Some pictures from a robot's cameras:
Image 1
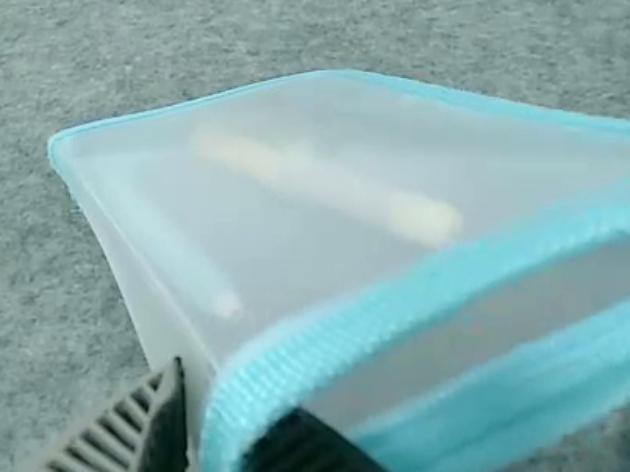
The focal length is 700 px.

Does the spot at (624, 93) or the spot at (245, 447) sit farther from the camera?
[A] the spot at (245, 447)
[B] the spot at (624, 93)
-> [B]
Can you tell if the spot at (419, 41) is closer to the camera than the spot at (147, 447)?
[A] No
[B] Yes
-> [A]
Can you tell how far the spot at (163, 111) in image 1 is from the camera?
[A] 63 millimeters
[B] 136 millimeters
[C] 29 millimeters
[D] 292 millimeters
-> [D]
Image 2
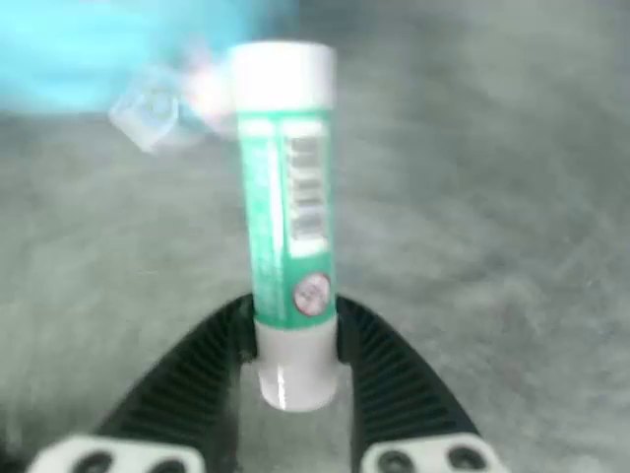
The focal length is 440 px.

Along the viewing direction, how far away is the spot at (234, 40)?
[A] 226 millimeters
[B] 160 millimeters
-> [B]
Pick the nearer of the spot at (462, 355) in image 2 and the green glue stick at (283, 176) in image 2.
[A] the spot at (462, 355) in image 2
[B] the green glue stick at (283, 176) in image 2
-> [B]
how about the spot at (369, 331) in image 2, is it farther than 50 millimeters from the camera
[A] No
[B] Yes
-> [B]
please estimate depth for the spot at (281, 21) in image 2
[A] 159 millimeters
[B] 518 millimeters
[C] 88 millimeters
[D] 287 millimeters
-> [A]
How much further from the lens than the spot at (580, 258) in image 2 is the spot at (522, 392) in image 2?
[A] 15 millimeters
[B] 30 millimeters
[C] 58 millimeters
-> [B]
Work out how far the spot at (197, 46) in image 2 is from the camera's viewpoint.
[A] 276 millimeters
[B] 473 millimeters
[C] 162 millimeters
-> [C]
